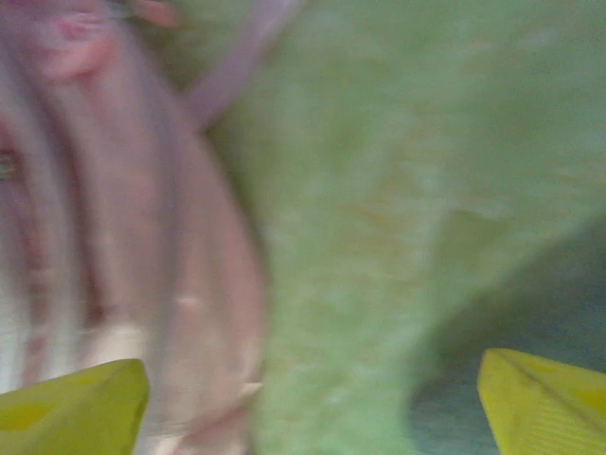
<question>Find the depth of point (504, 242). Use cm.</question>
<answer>I'd say 17.2cm.</answer>
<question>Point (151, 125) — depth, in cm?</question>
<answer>Approximately 16.8cm.</answer>
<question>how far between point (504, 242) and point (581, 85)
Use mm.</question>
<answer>74mm or so.</answer>
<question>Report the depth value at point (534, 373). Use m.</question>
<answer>Around 0.076m.</answer>
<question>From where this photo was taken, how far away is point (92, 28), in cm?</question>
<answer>Roughly 16.9cm.</answer>
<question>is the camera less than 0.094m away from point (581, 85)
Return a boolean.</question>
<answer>False</answer>
